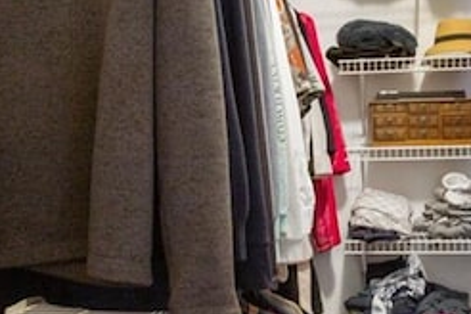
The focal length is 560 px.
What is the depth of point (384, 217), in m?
2.043
